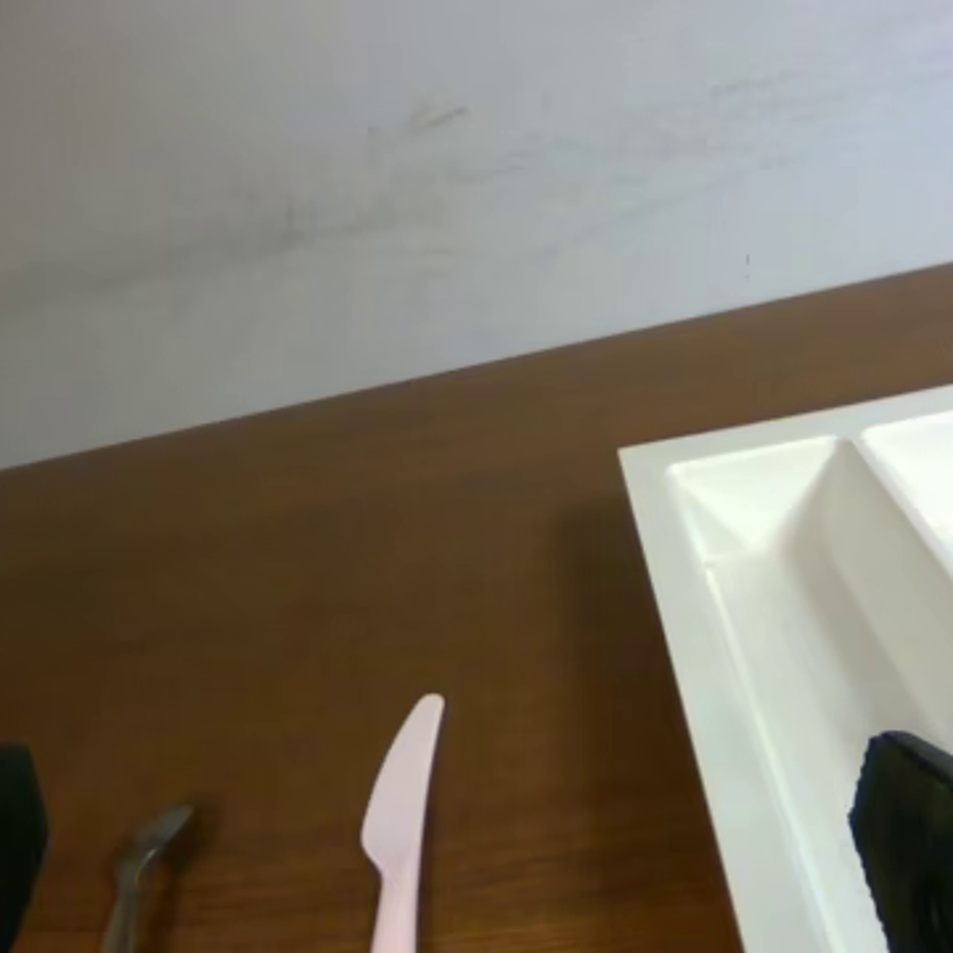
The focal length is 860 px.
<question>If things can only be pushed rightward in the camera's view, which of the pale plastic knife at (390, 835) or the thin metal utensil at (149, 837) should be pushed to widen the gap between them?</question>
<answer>the pale plastic knife</answer>
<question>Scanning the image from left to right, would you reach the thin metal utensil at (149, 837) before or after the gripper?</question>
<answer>before</answer>
